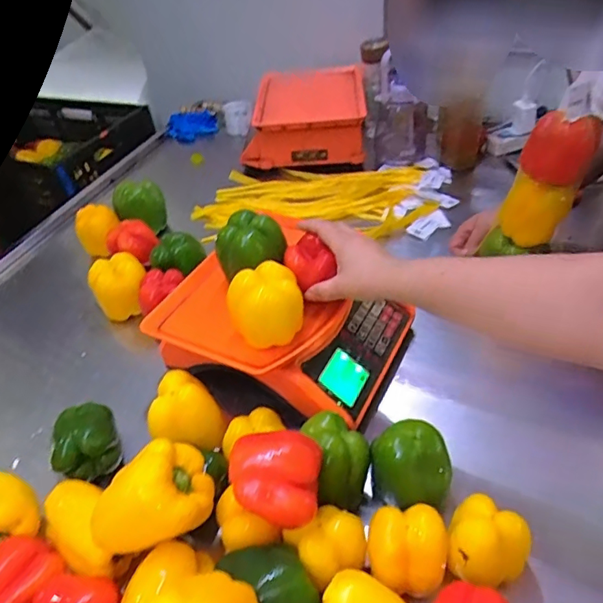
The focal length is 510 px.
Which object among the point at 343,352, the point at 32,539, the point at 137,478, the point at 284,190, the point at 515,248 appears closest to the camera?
the point at 137,478

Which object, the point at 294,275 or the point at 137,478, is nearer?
the point at 137,478

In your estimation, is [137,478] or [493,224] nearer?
[137,478]

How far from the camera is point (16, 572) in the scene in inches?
19.19

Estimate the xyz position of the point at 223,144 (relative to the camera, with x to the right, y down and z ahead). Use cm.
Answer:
(-22.9, -45.8, 147.9)

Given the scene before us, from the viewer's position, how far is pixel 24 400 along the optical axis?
0.740 metres

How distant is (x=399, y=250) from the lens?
3.104ft

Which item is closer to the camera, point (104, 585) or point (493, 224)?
point (104, 585)

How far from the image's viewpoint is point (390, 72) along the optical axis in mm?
1201

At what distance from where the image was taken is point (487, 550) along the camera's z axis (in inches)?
17.84

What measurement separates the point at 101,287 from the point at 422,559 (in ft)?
2.041

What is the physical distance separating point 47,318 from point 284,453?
60.7 cm

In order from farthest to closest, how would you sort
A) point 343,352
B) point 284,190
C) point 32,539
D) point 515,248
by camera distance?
point 284,190, point 515,248, point 343,352, point 32,539

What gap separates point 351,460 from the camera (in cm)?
52.8

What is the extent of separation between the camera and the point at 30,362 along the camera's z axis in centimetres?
78.6

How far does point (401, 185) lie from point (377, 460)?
709mm

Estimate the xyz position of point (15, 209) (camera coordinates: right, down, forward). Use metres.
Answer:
(-0.886, -0.285, 1.568)

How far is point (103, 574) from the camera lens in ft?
1.625

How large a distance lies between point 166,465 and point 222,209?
70.3 centimetres

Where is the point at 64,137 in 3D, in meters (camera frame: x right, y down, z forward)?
(-0.920, -0.635, 1.961)

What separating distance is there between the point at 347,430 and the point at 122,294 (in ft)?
1.536

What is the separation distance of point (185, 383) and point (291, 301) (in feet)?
0.531

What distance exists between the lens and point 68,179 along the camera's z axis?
142.9cm
